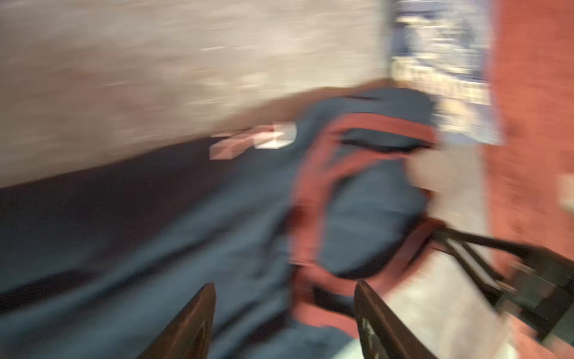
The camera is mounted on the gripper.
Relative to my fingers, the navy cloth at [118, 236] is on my left.
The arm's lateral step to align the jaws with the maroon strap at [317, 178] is 3.6 centimetres right.
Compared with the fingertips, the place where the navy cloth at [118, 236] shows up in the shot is higher.
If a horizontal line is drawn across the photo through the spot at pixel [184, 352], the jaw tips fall above it.
